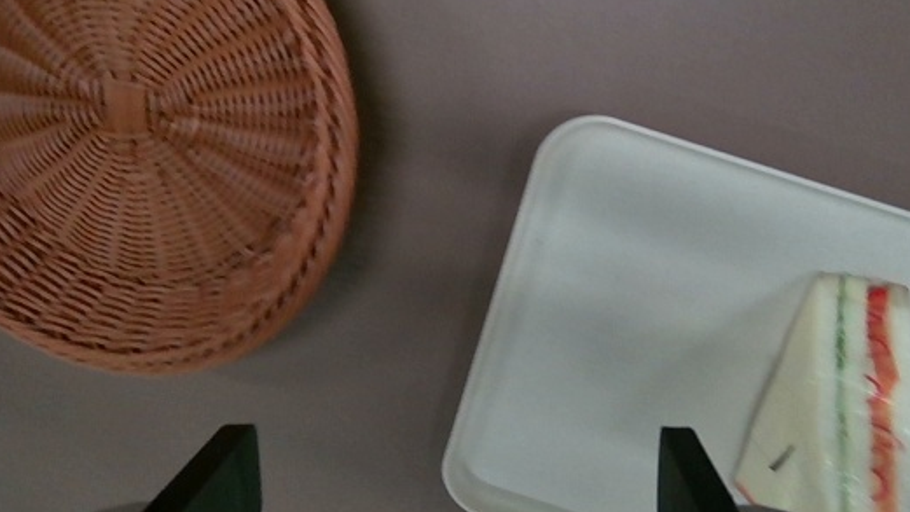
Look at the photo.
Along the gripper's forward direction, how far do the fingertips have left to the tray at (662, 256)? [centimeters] 21.6
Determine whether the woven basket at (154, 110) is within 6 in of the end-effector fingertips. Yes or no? No
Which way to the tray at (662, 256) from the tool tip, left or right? right
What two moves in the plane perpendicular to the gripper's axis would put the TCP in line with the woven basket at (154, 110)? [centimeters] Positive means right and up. (-19.3, 7.5)
